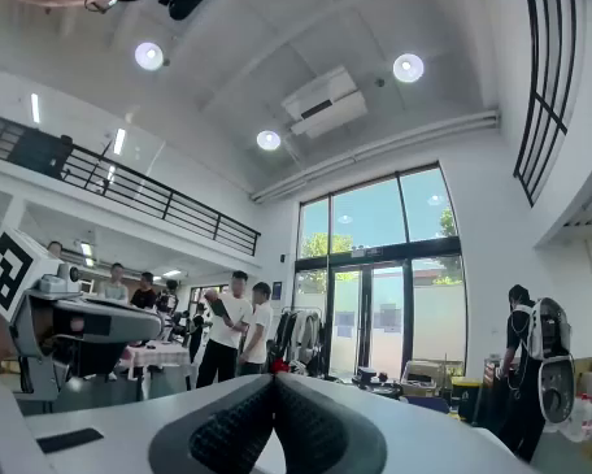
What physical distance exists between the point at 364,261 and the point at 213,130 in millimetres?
5994

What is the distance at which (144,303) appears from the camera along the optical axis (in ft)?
9.51

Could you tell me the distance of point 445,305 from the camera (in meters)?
3.24

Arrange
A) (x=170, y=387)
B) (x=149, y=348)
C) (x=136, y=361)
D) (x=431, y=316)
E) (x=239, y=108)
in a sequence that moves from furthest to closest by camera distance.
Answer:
(x=239, y=108) > (x=431, y=316) > (x=170, y=387) > (x=149, y=348) > (x=136, y=361)

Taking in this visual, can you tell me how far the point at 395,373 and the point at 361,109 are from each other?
234.23 inches

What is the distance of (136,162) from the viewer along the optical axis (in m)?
4.18

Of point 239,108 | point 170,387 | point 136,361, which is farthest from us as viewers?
point 239,108

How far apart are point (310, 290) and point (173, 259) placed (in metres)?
4.22

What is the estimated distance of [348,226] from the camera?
5.41m

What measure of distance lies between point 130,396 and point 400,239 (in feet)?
19.24

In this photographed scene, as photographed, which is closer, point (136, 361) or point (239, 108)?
point (136, 361)

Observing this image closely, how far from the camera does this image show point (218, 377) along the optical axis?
211.1 cm

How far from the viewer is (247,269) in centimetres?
596.3

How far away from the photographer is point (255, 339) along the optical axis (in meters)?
1.97

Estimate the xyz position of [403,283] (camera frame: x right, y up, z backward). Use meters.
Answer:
(2.320, -0.922, -3.923)

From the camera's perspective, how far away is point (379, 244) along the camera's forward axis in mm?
4647

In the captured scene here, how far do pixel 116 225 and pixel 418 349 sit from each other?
6.87m

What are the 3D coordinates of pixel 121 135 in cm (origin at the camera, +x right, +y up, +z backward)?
(-441.6, 293.7, -392.8)

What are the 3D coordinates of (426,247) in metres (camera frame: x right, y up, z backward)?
(2.794, -0.125, -3.898)

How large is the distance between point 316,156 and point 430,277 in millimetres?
4673

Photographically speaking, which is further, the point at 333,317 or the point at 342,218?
the point at 342,218

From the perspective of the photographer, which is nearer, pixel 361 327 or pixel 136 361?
pixel 136 361

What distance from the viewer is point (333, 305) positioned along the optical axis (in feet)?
15.41
